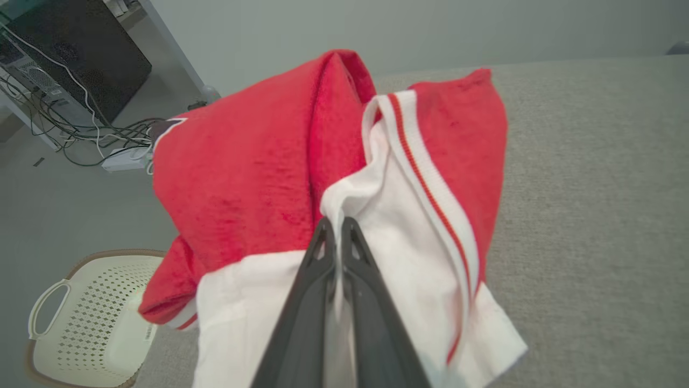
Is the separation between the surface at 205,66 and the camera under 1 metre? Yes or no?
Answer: yes
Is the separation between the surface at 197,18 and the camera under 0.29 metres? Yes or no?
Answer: no
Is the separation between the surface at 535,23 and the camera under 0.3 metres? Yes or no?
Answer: no
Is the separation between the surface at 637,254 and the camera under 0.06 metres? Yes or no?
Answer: no
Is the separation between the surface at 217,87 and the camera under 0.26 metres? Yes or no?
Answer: no
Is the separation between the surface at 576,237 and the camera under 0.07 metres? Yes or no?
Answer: no
